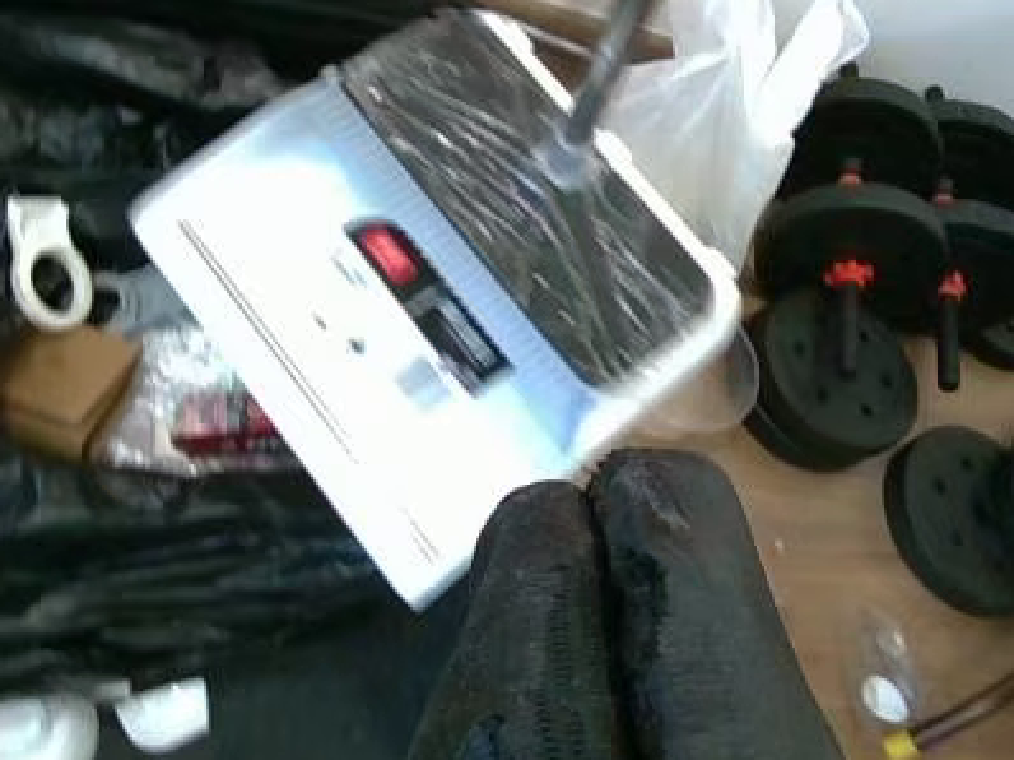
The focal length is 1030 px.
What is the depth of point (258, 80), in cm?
73.1
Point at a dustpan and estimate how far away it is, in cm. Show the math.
Pixel: (396, 309)
Edge pixels: (473, 10), (727, 339)
Span in the image = √((727 − 473)² + (339 − 10)²) = 416 px
Physical span ≈ 22.6 cm
Distance = focal length × physical span ÷ span in the image = 1030 × 22.6 ÷ 416 = 56.0 cm
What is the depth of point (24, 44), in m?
0.686
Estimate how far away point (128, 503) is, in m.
0.637
